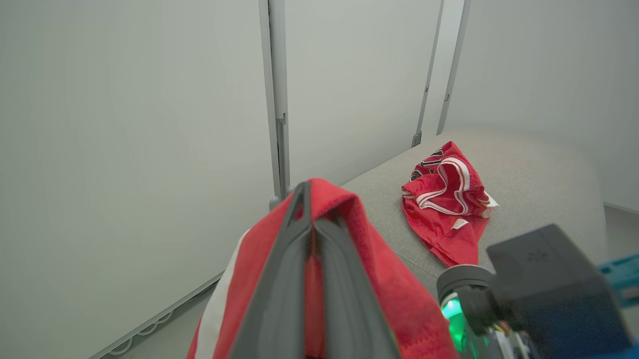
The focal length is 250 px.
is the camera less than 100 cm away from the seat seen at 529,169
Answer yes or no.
yes
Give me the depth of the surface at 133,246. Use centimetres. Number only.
51.2
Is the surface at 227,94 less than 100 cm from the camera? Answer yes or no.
yes
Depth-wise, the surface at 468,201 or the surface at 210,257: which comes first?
surface at 468,201
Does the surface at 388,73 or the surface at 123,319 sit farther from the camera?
surface at 388,73
